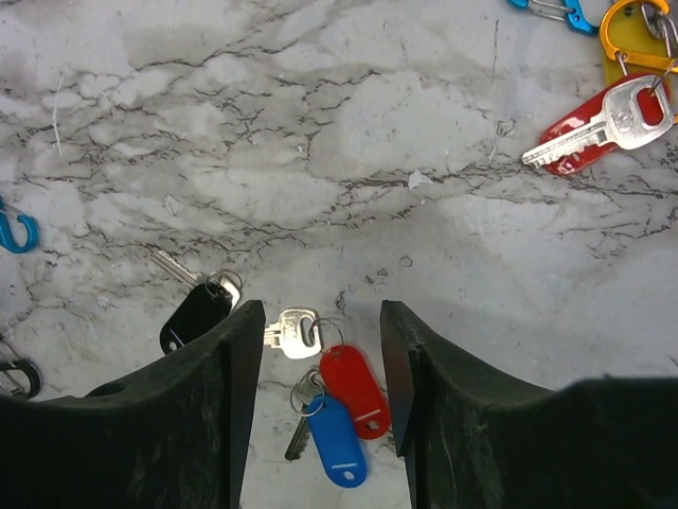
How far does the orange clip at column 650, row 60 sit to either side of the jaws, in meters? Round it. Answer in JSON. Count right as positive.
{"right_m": 0.12}

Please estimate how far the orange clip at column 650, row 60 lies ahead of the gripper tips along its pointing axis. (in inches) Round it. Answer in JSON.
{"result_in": 3}

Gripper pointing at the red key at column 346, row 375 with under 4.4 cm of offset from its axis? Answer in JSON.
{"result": false}

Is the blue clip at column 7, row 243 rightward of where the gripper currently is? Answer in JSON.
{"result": false}

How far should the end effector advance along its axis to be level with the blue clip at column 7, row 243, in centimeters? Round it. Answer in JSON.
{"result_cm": 7}

